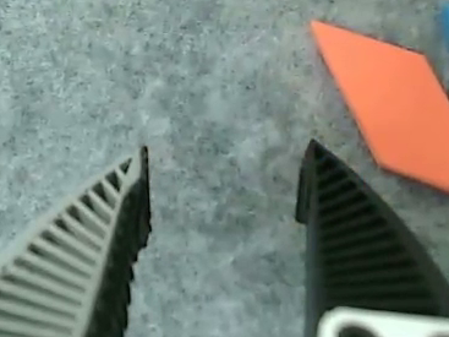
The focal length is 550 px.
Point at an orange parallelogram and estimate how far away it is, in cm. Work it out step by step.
Location: (414, 131)
Endpoints: (366, 140), (445, 95)
Size in the image = sqrt((445 - 366)^2 + (140 - 95)^2) = 91 px
Physical size: about 2.6 cm
Depth = focal length * physical size / size in the image = 550 * 2.6 / 91 = 15.7 cm
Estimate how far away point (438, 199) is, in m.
0.163
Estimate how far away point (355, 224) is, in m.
0.103
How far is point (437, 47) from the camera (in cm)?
17.2
